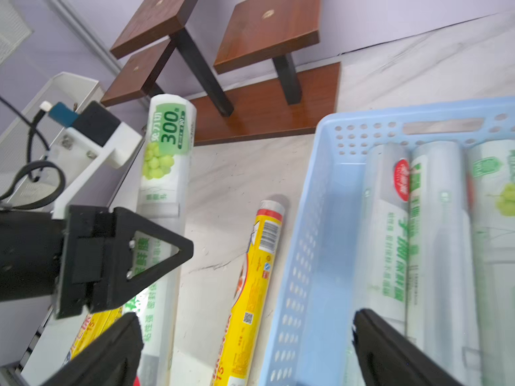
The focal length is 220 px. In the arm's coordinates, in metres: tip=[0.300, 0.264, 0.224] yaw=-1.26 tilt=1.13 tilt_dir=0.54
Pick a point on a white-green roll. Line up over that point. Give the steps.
White-green roll: at (441, 291)
Spot straight below the gripper: (328, 348)
Offset right in the picture ≈ 0.111 m
Offset up in the picture ≈ 0.036 m
Picture right, in the arm's axes = (cos(yaw), sin(yaw)) = (cos(-1.26), sin(-1.26)) = (0.306, -0.952)
Picture up, in the arm's axes = (-sin(yaw), cos(yaw)) = (0.952, 0.306)
Move = offset right × picture right + offset up × picture up = 0.111 × (0.306, -0.952) + 0.036 × (0.952, 0.306) = (0.068, -0.095) m
New position = tip + move = (0.300, 0.264) + (0.068, -0.095) = (0.368, 0.169) m
Length of the move = √(0.068² + (-0.095)²) = 0.117 m
Already lined up (within 0.02 m)? 0.117 ≥ 0.02, so no
